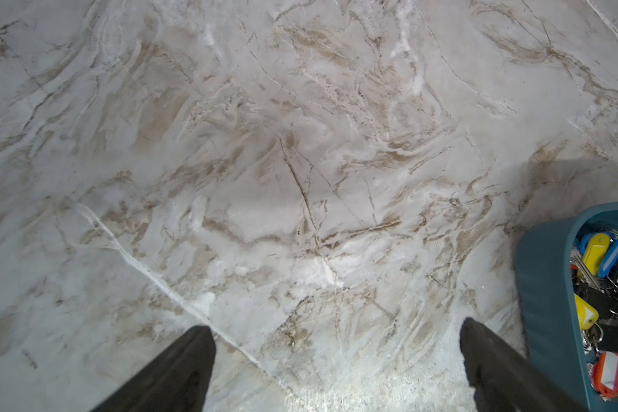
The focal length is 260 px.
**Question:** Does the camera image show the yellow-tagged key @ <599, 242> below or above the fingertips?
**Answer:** In the camera image, the yellow-tagged key @ <599, 242> is above the fingertips.

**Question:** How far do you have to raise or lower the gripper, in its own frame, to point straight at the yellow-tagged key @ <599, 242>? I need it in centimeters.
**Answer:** In the gripper frame, the vertical correction needed to align with the yellow-tagged key @ <599, 242> is 6.7 cm down.

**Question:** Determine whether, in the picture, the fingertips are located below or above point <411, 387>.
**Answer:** In the picture, the fingertips are above point <411, 387>.

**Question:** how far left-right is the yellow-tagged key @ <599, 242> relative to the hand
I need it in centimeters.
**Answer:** The sideways correction needed to align the end effector with the yellow-tagged key @ <599, 242> is 25.4 cm to the right.

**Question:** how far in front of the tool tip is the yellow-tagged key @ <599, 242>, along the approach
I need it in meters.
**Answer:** Moving straight along its axis, the tool tip reaches the level of the yellow-tagged key @ <599, 242> after 0.140 m.

